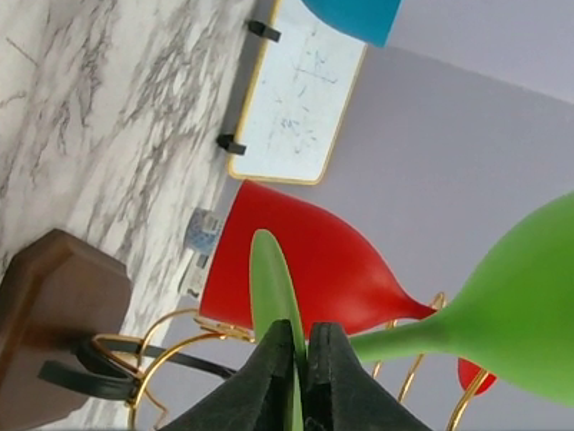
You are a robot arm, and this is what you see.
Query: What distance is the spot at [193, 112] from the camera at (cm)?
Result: Approximately 59.9cm
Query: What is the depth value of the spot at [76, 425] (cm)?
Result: Approximately 54.2cm
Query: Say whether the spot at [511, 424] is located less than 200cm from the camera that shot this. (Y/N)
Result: Y
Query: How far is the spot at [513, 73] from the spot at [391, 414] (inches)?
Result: Approximately 36.4in
